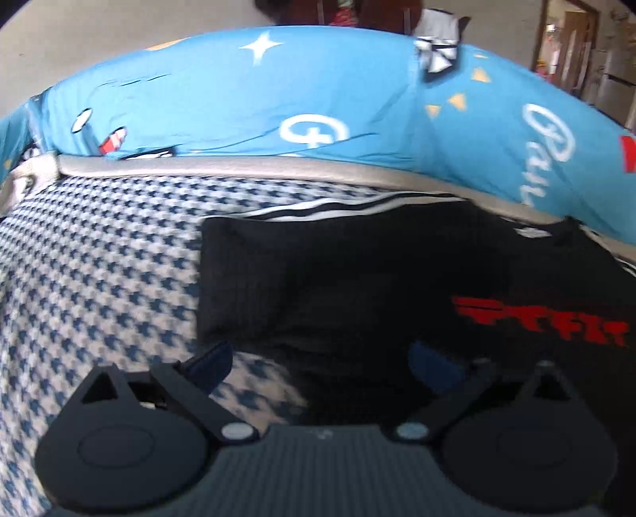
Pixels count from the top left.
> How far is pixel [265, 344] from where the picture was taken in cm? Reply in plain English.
Pixel [265, 344] lies at roughly 18.4 centimetres from the camera.
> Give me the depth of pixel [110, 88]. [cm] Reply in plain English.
Pixel [110, 88] appears at a camera distance of 30.6 centimetres.
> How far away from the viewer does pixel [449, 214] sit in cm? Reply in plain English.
Measured from the camera, pixel [449, 214] is 26.6 centimetres away.
